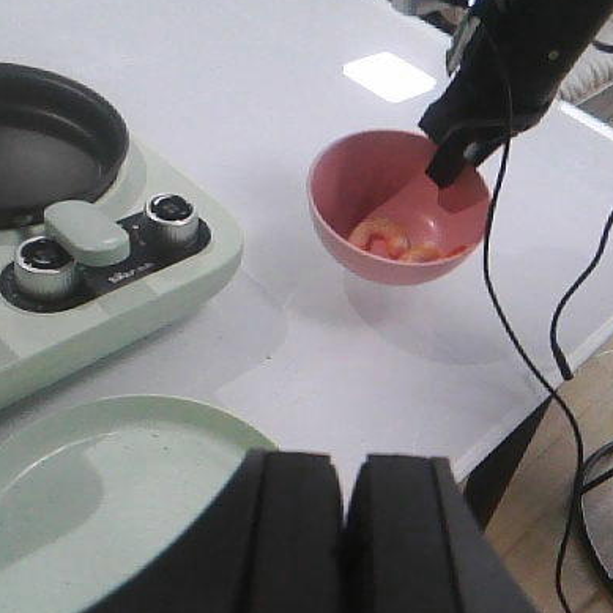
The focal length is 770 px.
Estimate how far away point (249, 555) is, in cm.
8.8
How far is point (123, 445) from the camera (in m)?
0.440
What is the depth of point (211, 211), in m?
0.519
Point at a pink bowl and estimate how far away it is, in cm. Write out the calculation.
Location: (367, 167)
Edge pixels: (311, 208), (486, 208)
Size in pixels = 486 - 311 = 175 px
True size ~ 13.4 cm
Distance from the camera = focal length * true size / size in pixels = 770 * 13.4 / 175 = 59.0 cm
